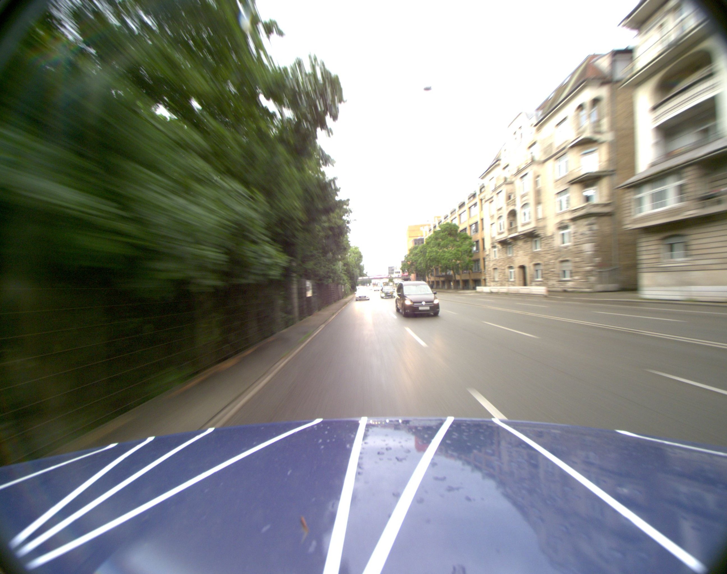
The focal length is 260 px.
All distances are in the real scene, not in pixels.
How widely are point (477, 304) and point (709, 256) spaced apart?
12359mm

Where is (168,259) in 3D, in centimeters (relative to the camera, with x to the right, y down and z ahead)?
(-244, -38, 317)

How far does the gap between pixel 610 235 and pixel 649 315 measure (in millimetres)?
15692

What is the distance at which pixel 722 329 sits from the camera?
24.6 feet

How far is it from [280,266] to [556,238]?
96.9 ft

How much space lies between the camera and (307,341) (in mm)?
7805

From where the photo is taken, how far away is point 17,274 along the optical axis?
1.96m

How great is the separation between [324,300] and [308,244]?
10362 mm

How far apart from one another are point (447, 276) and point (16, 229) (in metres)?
78.6

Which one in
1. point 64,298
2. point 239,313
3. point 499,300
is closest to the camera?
point 64,298

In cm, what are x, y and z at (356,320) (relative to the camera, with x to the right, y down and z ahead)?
(-41, 157, 1292)

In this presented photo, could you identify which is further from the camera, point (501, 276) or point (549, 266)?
point (501, 276)

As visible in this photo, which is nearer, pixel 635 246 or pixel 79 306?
pixel 79 306

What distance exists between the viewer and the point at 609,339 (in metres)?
6.78

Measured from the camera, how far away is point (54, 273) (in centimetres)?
206

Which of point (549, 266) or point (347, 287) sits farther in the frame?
point (347, 287)

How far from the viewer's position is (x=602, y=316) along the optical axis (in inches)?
410

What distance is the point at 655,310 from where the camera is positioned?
11.7 metres

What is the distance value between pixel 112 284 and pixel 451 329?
892 centimetres

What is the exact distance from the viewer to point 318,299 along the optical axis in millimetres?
16243

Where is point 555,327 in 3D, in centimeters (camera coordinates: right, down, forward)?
(654, 129, 875)

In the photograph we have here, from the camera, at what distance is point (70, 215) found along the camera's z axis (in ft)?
6.57

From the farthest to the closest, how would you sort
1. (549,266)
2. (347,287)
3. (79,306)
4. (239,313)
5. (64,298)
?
(347,287)
(549,266)
(239,313)
(64,298)
(79,306)
